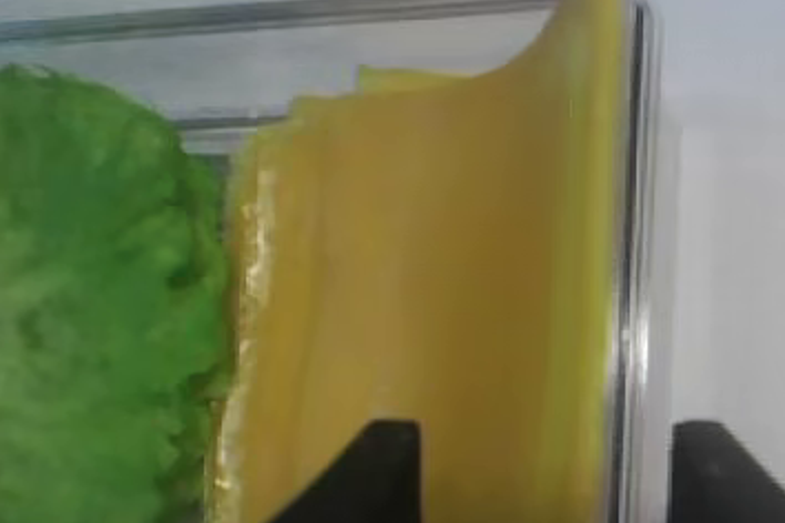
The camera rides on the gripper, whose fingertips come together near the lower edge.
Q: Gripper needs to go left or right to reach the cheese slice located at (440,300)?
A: left
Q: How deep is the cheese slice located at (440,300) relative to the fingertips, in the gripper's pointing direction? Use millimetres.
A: 67
